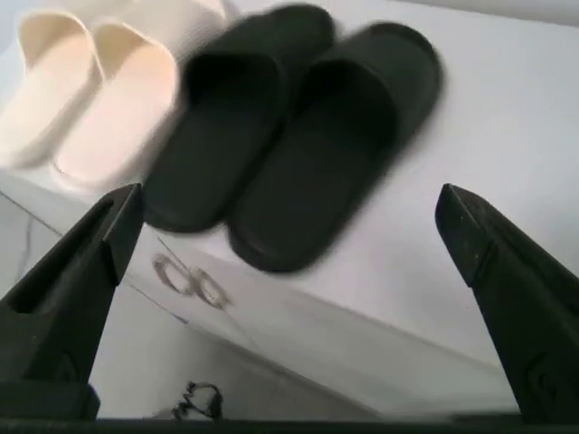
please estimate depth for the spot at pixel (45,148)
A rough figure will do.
approx. 0.36 metres
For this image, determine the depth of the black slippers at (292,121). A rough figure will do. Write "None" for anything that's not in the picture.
approx. 0.32 metres
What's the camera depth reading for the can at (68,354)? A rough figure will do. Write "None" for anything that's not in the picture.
None
